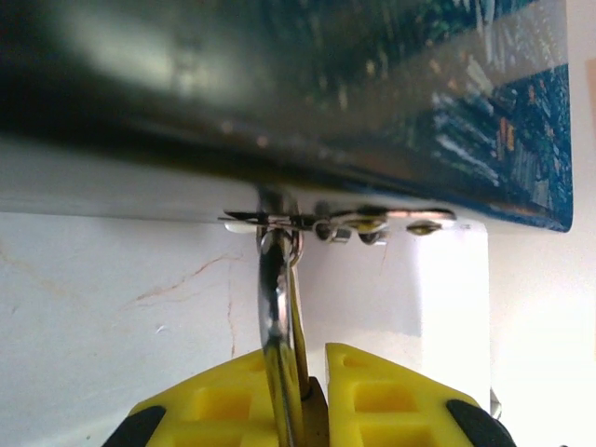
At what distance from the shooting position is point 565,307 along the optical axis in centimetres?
50.3

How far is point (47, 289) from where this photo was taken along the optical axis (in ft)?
0.291

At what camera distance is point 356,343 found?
20.7cm

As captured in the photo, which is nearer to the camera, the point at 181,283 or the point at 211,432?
the point at 211,432

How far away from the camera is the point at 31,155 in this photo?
0.115ft

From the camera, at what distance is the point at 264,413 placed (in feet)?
0.199

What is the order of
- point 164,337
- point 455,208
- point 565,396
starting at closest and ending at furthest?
1. point 455,208
2. point 164,337
3. point 565,396

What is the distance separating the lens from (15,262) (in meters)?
0.084

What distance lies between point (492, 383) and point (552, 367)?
8.7cm

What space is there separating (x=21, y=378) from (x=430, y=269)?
28.4 cm

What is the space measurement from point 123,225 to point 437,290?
0.282 m

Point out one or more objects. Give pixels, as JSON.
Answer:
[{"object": "starry-night painted box", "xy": [503, 121]}]

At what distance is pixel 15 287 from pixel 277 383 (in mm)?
67

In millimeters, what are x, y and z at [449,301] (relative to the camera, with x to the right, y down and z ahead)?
(144, 75, 347)

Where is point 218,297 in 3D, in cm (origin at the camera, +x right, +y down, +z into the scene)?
(-2.9, 2.7, 13.1)

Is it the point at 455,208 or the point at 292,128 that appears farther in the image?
the point at 455,208

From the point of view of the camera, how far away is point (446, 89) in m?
0.065

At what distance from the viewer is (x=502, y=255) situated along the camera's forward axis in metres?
0.552
